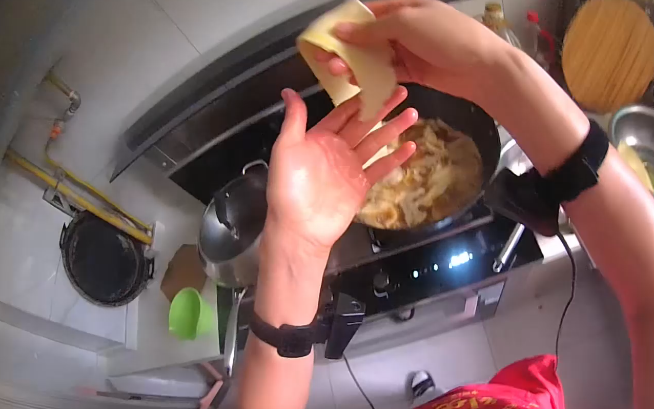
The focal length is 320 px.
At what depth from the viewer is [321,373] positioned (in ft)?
4.478

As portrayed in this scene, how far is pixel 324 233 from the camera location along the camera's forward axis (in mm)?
253

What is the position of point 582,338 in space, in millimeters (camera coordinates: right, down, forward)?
(1626, 793, 1390)

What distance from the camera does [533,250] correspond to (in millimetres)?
629

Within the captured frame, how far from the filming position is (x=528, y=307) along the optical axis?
3.598 ft

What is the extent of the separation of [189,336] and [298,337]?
26.19 inches

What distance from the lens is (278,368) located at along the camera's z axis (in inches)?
10.55

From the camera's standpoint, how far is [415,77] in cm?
24.6

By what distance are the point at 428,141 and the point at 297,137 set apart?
0.563m

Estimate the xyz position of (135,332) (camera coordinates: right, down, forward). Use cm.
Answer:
(-74.2, 43.5, 96.0)

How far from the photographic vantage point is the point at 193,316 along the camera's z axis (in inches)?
31.27

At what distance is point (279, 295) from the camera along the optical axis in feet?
0.845

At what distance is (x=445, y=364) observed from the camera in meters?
1.221

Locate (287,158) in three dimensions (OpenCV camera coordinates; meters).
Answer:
(-0.032, -0.037, 0.247)

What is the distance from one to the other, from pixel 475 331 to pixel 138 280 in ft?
4.680
